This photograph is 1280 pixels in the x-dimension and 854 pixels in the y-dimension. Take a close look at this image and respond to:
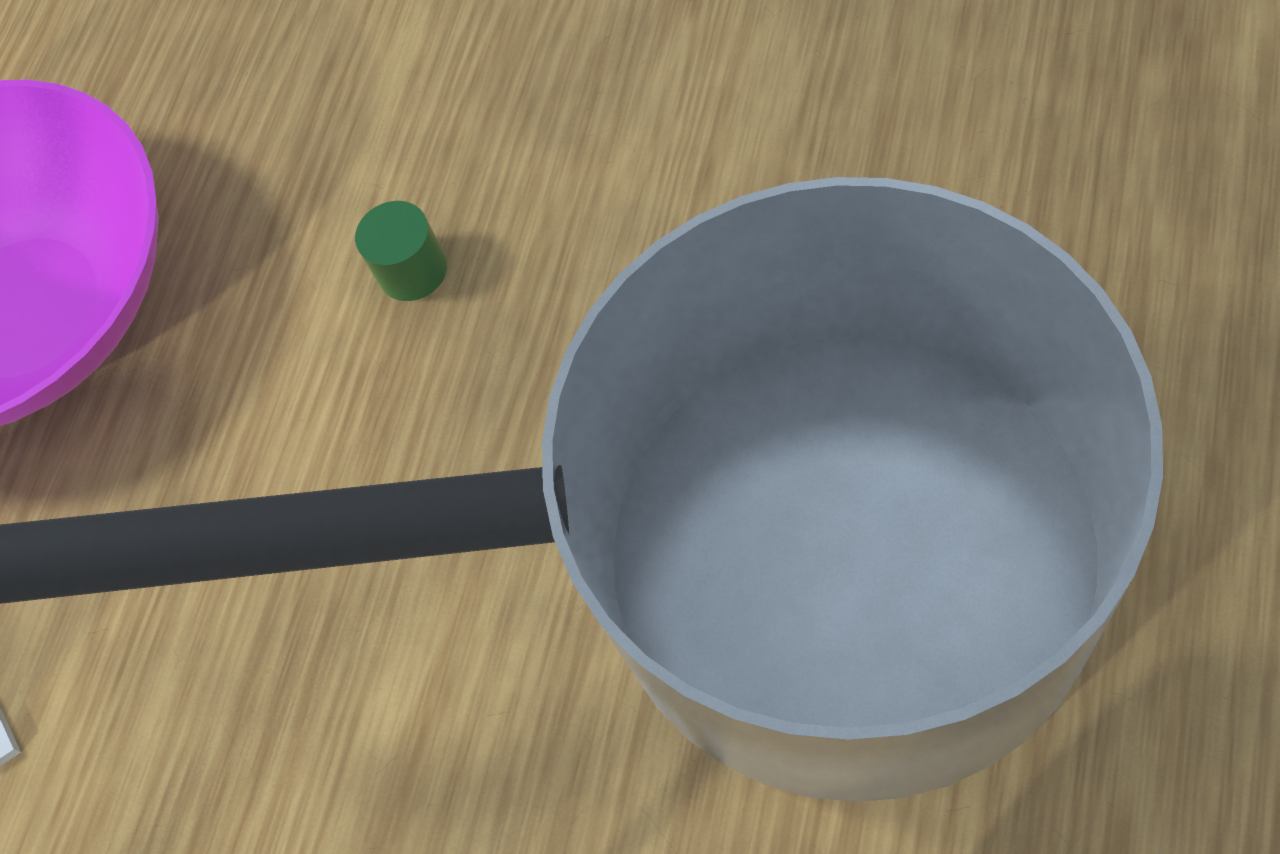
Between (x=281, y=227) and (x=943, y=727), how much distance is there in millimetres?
342

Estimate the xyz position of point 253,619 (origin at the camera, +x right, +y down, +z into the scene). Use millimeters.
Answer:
(-135, 67, 516)

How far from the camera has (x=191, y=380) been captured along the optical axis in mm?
561

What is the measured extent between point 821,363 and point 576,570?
0.155 meters

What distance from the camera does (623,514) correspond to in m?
0.507

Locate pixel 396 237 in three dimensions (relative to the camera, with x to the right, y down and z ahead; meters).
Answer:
(-0.090, -0.070, 0.543)

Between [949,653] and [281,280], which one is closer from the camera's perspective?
[949,653]

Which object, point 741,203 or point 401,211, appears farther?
point 401,211

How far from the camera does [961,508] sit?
0.490 meters

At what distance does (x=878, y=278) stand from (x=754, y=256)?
0.045 metres

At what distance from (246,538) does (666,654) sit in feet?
0.482

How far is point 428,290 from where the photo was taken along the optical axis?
1.836 ft

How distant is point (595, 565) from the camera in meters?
0.461

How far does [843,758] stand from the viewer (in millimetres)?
397

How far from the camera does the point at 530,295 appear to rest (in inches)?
21.85

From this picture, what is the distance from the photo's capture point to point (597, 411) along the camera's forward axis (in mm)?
463

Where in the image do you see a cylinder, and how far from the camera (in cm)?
(401,250), 54.0 cm
